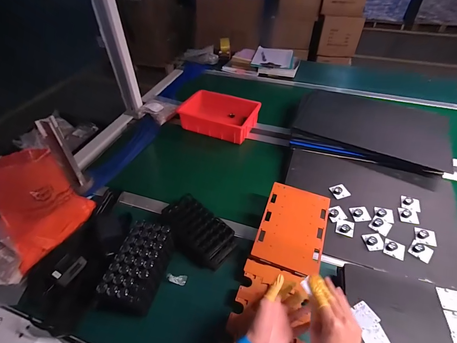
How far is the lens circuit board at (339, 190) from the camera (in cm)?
79.0
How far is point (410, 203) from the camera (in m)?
0.746
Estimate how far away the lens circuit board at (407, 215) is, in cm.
73.1
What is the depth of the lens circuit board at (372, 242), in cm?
68.6
